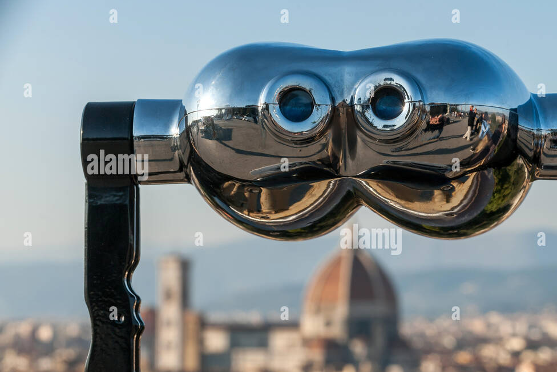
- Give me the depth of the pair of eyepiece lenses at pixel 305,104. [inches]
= 43.6
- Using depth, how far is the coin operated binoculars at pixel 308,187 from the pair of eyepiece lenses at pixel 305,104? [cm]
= 7.2
